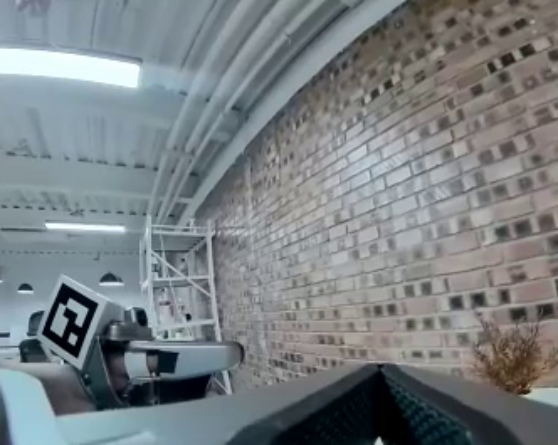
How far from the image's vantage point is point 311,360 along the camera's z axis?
48.63 inches

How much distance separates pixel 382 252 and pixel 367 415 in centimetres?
87.9

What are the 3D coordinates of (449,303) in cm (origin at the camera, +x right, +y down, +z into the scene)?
(50.9, 25.4, 63.4)

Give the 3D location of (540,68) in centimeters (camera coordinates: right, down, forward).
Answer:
(69.1, -49.6, 41.6)

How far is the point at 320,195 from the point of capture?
1.250 m

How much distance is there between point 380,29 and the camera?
100.6 centimetres

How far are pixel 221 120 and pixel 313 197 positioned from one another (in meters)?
1.191

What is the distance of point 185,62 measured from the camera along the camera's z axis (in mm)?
2009

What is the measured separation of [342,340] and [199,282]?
1984 millimetres

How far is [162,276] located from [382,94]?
2.458 meters

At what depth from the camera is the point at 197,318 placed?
3.123m

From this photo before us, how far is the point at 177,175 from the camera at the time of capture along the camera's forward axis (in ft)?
9.702

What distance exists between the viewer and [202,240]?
2.884 meters

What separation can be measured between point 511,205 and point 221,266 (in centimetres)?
234.4

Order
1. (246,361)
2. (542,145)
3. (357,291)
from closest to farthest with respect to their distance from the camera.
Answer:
(542,145) < (357,291) < (246,361)

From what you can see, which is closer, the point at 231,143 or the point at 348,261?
the point at 348,261

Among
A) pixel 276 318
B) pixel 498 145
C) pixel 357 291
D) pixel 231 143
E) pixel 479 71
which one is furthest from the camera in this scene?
pixel 231 143

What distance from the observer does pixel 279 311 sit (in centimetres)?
152.5

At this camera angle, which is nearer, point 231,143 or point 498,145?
point 498,145

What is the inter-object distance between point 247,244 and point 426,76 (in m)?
1.561

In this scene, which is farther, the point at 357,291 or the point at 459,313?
the point at 357,291

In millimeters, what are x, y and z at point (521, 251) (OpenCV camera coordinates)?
(623, 68, 457)

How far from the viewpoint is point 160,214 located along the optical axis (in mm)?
4083
